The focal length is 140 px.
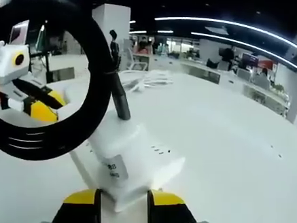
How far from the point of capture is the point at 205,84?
795 mm

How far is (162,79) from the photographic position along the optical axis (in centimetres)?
50.9

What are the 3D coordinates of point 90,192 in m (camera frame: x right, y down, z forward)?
(-0.041, 0.058, 0.086)

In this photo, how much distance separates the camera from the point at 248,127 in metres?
0.326

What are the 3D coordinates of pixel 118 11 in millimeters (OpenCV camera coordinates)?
(-766, -3152, 3654)

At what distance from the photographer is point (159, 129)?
24.9 centimetres

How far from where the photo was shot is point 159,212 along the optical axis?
0.241 feet

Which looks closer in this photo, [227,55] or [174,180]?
[174,180]

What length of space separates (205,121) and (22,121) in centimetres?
39.5

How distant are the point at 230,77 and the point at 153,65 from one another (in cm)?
159.8

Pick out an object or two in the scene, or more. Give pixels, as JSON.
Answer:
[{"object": "thick black cable", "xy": [38, 136]}]

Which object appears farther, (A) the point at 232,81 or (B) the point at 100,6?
(B) the point at 100,6

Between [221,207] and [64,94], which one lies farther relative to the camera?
[64,94]

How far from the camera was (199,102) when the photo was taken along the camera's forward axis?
0.430 meters

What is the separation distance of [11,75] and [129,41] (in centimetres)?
391.6

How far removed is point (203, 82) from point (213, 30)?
14.880 ft

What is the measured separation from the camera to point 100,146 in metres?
0.090

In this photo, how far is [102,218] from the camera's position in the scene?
0.312 feet
